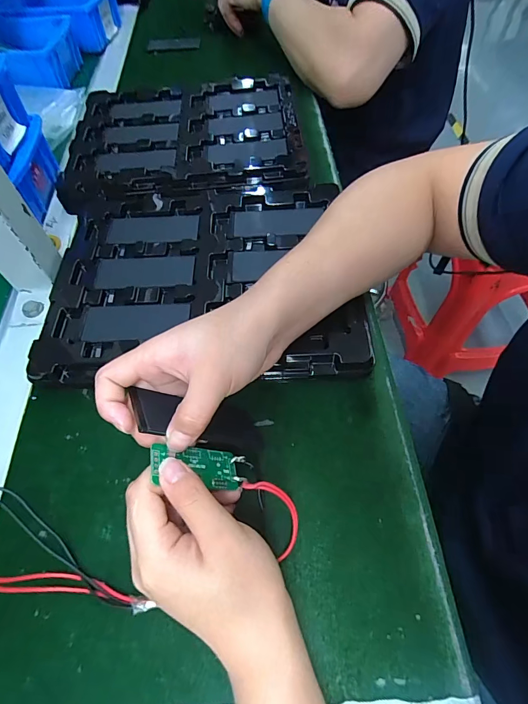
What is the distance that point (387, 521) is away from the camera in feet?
0.815

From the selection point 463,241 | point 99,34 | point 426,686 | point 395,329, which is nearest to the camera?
point 426,686

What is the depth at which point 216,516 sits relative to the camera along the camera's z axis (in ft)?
0.606

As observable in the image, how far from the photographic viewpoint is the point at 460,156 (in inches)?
11.86

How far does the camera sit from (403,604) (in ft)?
0.736

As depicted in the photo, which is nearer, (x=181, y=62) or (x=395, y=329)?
(x=181, y=62)

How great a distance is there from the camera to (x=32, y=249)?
1.041 feet

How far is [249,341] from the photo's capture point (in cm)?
21.7

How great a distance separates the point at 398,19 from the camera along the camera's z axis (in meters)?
0.464

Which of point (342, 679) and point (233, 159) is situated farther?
point (233, 159)

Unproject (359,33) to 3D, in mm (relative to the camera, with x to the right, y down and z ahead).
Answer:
(116, -393, 466)

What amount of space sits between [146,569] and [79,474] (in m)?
0.129

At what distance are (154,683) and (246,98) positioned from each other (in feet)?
1.933

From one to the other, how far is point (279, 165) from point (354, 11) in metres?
0.241

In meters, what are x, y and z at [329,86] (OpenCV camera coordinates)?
(0.088, -0.357, 0.507)

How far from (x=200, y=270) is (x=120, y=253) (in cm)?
9.1

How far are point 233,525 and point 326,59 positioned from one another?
0.568 m

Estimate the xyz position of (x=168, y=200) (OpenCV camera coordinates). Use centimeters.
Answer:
(-10.3, -16.2, 39.3)

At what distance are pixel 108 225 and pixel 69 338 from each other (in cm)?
14.1

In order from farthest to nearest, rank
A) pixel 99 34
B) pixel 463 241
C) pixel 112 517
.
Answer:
pixel 99 34, pixel 463 241, pixel 112 517

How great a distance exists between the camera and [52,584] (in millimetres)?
227

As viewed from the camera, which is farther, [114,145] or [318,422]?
[114,145]

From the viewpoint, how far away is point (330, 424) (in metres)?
0.285
